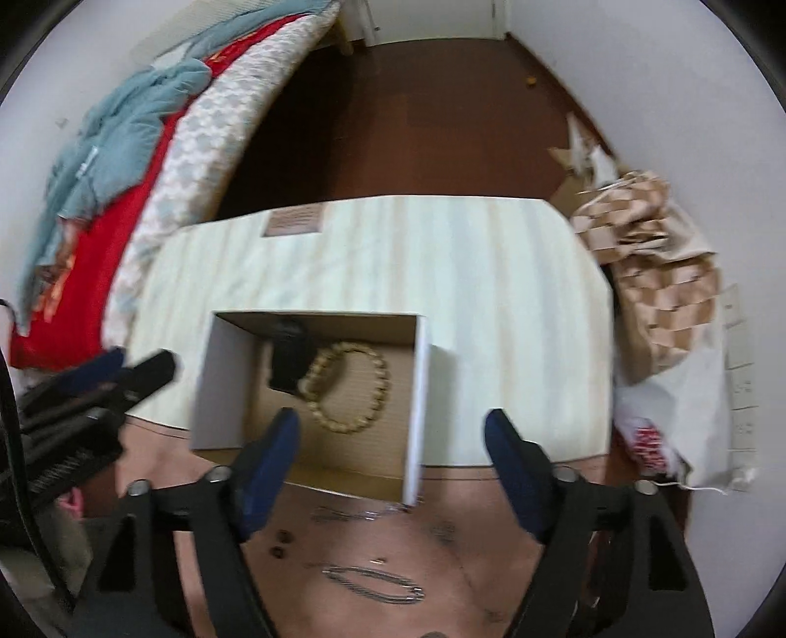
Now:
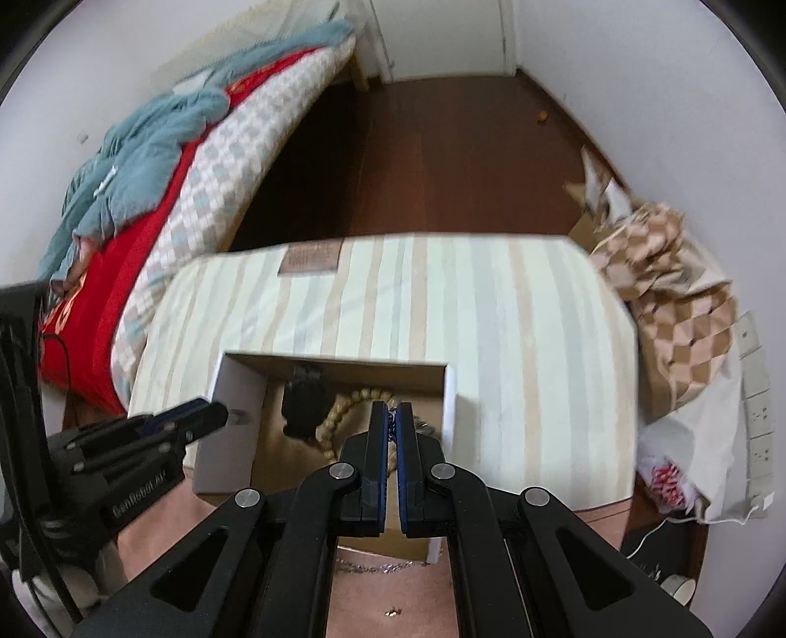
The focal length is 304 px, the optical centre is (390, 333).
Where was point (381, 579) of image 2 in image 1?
[365, 526]
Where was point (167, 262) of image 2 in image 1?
[154, 234]
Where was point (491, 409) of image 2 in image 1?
[467, 362]
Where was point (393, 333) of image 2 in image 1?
[373, 290]
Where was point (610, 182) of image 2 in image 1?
[596, 148]
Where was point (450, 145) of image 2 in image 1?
[435, 108]
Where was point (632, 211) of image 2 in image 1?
[618, 178]
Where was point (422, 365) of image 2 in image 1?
[397, 315]
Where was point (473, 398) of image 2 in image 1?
[448, 351]
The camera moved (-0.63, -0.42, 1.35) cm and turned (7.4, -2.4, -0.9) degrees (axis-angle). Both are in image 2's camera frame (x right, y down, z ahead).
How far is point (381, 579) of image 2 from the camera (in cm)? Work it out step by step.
Same point in image 1: (365, 526)
Lens distortion: too large to triangulate
Depth ~ 18.4 cm
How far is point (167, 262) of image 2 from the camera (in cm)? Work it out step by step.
Same point in image 1: (154, 234)
Lens distortion: too large to triangulate
Depth ~ 39.3 cm
